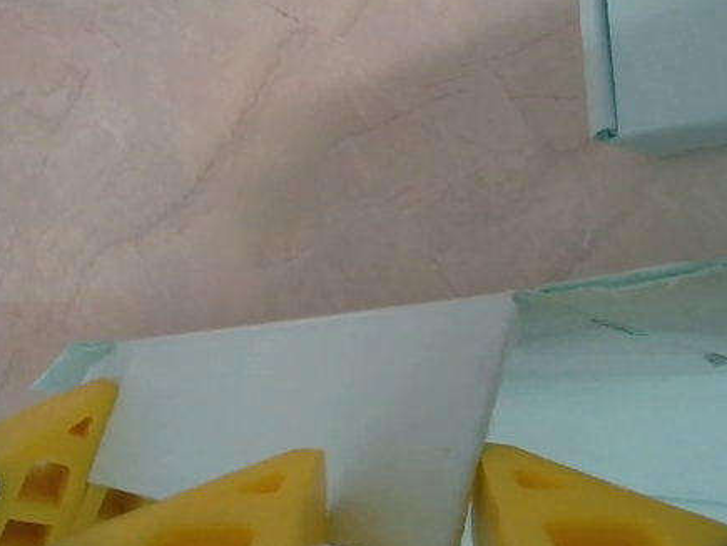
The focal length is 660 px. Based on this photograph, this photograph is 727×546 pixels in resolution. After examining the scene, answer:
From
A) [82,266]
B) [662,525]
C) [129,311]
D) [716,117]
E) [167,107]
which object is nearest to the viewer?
[662,525]

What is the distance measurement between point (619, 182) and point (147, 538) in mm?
178

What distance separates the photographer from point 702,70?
5.87 inches

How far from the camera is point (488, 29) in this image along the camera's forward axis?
0.231m

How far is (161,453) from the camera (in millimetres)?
148

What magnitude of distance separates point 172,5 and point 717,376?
0.326 meters

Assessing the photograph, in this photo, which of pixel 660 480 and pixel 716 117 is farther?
pixel 660 480

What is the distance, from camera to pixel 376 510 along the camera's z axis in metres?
0.094

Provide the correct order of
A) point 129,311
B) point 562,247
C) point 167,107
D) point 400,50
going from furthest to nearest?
point 129,311
point 167,107
point 400,50
point 562,247

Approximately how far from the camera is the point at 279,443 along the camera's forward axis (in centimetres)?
11.7

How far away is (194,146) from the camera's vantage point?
353mm

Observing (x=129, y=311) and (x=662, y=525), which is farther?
(x=129, y=311)

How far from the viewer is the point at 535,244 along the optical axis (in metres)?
0.225

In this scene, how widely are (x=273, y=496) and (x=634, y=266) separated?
0.160 meters

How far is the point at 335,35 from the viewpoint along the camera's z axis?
0.281 m

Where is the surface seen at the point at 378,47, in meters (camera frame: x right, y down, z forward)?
(0.006, -0.093, 0.265)

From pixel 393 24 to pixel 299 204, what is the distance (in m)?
0.091

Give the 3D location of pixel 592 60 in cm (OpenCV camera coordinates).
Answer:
(6.0, -5.5, 16.6)

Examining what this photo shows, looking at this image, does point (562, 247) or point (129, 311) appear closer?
point (562, 247)

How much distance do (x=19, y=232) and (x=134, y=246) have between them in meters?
0.168

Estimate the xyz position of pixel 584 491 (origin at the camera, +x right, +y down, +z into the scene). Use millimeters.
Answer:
(25, 25, 76)

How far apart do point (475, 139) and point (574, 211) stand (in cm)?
4.7

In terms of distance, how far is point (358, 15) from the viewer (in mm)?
271
